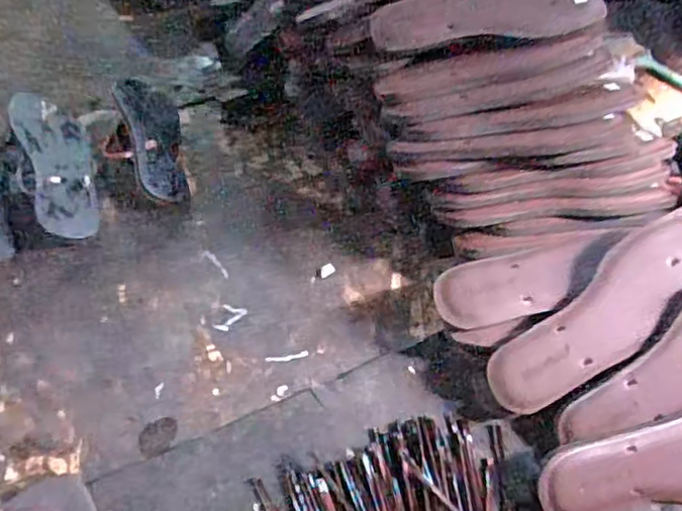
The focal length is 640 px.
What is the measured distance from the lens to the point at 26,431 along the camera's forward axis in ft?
2.08

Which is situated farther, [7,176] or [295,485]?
[7,176]

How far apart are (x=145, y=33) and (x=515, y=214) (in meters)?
0.69

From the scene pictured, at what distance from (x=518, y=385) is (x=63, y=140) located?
0.64 meters

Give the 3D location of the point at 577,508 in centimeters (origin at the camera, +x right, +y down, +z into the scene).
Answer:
(19.8, 21.2, 52.7)

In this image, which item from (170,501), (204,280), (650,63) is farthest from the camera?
(650,63)

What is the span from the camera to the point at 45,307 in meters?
0.72

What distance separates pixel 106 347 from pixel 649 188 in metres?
0.60

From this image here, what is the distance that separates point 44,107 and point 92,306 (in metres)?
0.31

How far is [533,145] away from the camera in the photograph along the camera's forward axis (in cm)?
65.6

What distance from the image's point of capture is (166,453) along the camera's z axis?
60.1 centimetres

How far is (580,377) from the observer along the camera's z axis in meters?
0.57

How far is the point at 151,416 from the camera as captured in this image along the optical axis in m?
0.63

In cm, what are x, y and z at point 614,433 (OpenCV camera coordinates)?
(24.4, 15.9, 56.1)

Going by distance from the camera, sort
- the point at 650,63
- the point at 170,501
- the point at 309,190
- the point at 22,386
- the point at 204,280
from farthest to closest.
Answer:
the point at 650,63
the point at 309,190
the point at 204,280
the point at 22,386
the point at 170,501

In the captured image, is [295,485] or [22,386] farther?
[22,386]

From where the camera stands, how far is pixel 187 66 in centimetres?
100.5

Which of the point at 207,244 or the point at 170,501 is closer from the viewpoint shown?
the point at 170,501

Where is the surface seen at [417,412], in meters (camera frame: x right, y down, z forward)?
(0.073, 0.150, 0.606)

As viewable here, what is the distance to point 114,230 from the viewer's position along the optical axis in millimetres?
769

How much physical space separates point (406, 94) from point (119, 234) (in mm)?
374

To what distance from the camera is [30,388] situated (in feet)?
2.17

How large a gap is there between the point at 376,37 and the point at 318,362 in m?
0.35
